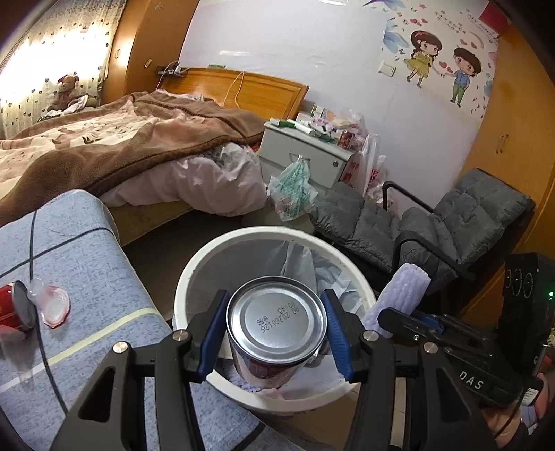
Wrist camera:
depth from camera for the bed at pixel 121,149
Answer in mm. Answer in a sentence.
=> The camera is separated from the bed at pixel 121,149 by 456 millimeters.
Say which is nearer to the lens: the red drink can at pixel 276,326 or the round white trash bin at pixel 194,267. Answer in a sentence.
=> Of the round white trash bin at pixel 194,267 and the red drink can at pixel 276,326, the one nearer the lens is the red drink can.
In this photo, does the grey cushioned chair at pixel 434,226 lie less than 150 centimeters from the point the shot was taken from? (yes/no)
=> yes
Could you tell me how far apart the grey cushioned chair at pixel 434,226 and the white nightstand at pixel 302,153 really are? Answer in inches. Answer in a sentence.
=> The distance from the grey cushioned chair at pixel 434,226 to the white nightstand at pixel 302,153 is 23.3 inches.
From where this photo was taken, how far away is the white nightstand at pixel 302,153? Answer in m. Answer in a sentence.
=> The depth of the white nightstand at pixel 302,153 is 0.835 meters.
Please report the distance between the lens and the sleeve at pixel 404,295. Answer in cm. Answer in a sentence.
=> From the viewpoint of this photo, the sleeve at pixel 404,295 is 13.7 centimeters away.
